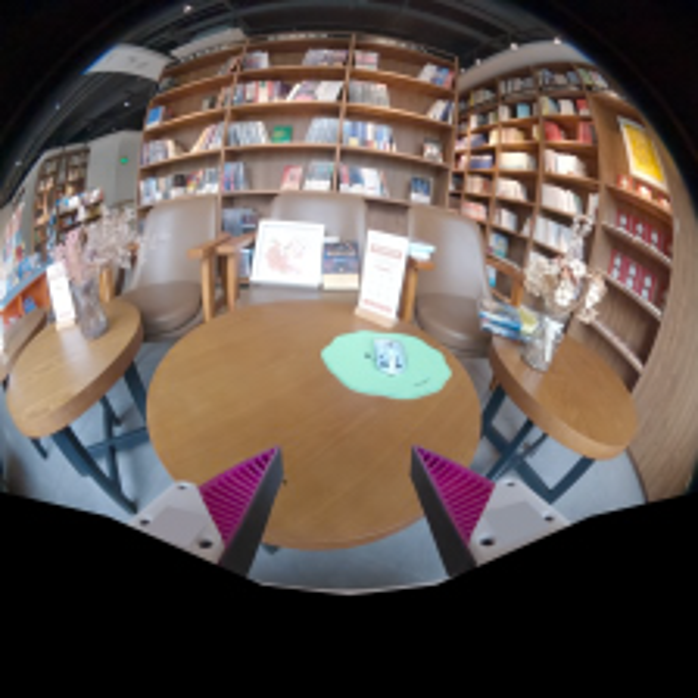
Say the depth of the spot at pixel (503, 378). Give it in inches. about 22.4 in
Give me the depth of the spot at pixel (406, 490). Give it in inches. about 11.7 in
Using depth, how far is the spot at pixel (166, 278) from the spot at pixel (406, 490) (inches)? about 52.3 in
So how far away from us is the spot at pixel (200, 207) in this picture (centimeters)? about 103.6 cm
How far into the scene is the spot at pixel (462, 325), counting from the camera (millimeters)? about 969 mm
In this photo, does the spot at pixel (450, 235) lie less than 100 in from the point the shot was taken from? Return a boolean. true
